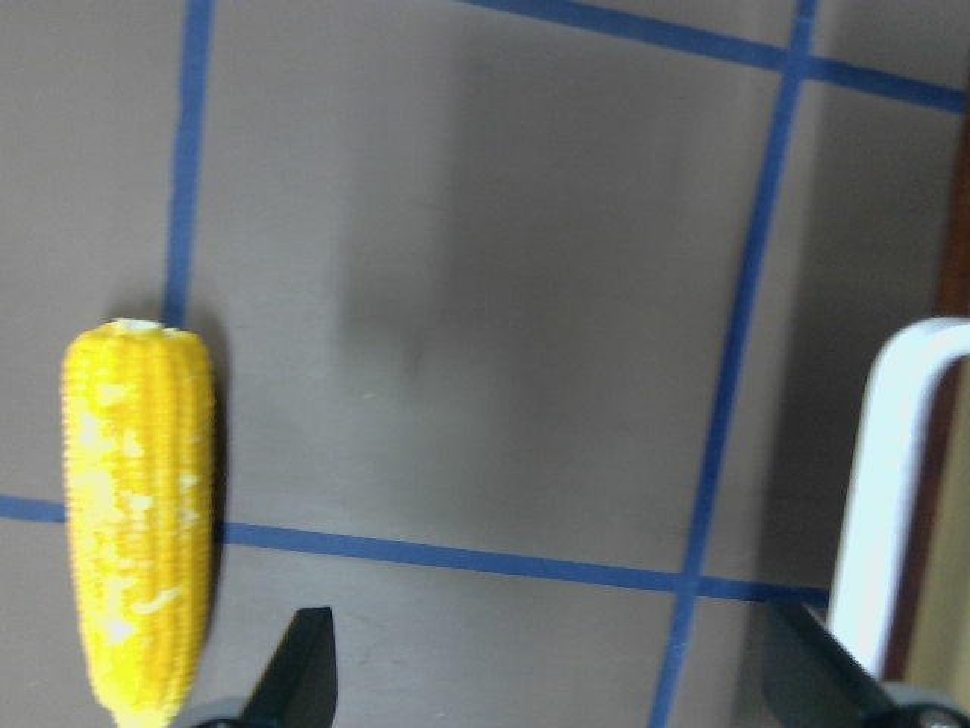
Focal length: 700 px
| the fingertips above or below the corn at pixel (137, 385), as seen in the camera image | below |
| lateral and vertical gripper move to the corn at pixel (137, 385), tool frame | 13.7 cm left, 4.1 cm up |
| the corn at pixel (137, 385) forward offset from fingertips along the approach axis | 9.2 cm |
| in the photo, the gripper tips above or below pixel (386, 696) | above |
